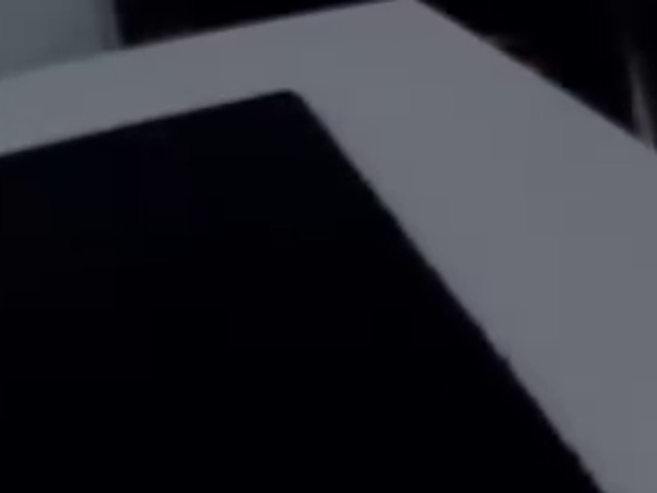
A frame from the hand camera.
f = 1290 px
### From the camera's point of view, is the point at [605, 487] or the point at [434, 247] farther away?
the point at [434, 247]

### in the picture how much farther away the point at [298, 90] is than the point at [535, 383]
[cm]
about 41.3 cm

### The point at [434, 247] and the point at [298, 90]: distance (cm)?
about 31.2 cm

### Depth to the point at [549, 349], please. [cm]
about 57.3 cm

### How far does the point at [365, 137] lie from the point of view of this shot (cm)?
about 85.3 cm

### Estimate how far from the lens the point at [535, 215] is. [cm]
about 70.7 cm

